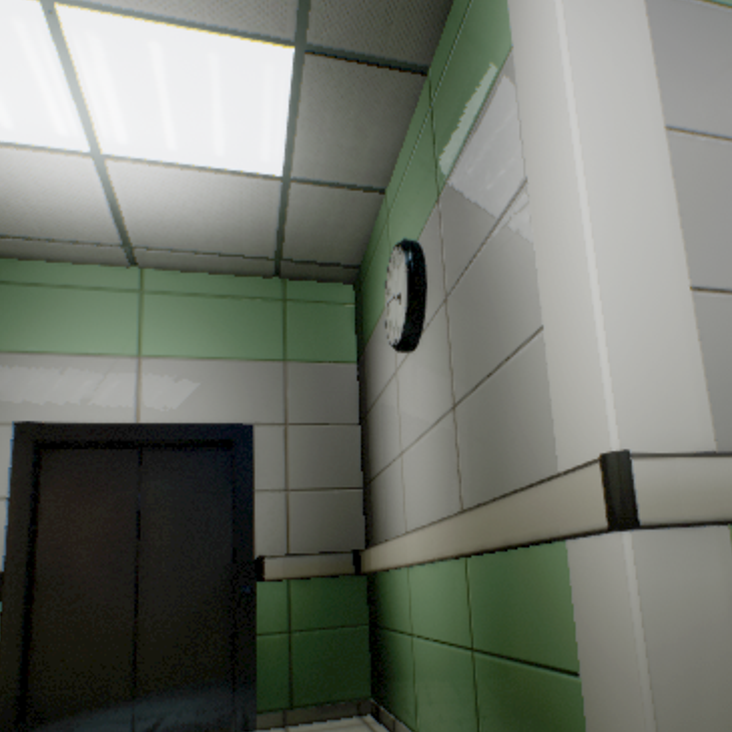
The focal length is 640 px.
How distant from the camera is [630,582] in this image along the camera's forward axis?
134 cm

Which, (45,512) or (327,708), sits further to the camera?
(45,512)

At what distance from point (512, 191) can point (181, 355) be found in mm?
3365

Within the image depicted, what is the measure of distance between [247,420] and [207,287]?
107 cm

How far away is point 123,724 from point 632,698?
12.9 ft

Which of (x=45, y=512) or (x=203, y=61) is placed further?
(x=45, y=512)

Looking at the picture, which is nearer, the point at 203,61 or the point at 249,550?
the point at 203,61

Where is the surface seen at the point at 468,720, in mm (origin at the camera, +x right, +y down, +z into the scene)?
(415, 1441, 2416)

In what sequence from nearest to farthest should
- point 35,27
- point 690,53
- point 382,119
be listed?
point 690,53
point 35,27
point 382,119

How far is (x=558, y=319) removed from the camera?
5.76 feet

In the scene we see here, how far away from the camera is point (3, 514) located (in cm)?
443

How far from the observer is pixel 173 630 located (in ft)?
14.5

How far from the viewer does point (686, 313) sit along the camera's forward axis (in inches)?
63.2

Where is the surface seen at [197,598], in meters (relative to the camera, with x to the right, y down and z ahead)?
(-1.14, 1.64, 4.53)

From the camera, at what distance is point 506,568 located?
82.8 inches

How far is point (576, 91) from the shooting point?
69.7 inches

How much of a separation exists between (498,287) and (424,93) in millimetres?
1525

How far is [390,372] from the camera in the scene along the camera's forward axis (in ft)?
13.1

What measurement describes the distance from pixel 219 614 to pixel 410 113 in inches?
136

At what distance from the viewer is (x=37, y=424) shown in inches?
182

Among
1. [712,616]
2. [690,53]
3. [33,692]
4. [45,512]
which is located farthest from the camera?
[45,512]

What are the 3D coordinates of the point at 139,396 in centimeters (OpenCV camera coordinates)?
(-155, 25, 483)

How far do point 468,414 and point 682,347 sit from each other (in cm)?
109
